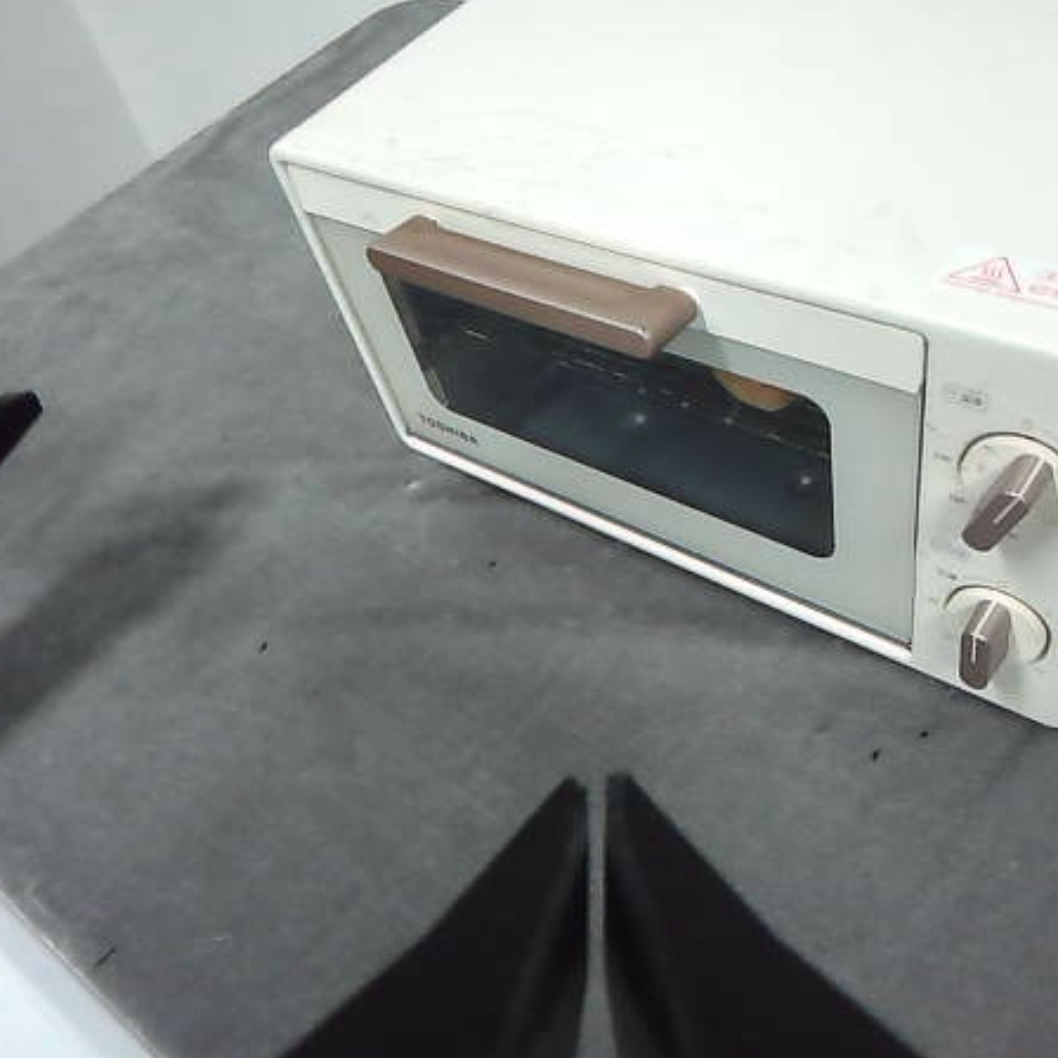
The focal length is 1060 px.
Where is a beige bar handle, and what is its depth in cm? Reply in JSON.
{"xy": [610, 312], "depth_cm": 35.5}
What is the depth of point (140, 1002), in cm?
43.1
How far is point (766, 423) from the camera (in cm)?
38.9
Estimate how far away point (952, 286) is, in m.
0.31
